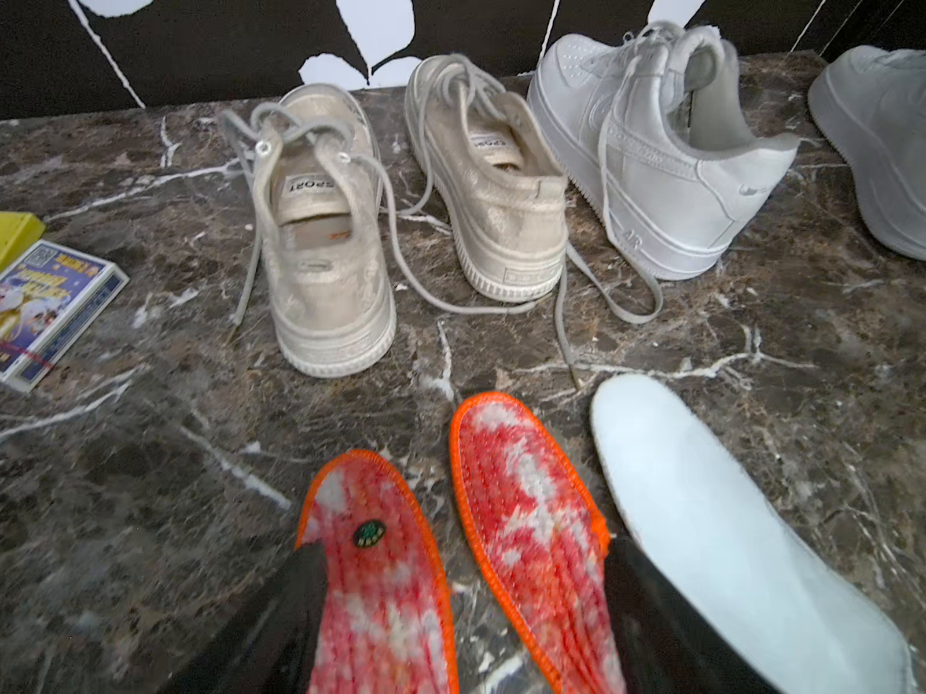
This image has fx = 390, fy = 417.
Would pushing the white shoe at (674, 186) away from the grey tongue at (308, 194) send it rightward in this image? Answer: Yes.
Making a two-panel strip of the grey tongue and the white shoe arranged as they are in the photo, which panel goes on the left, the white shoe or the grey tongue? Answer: The grey tongue.
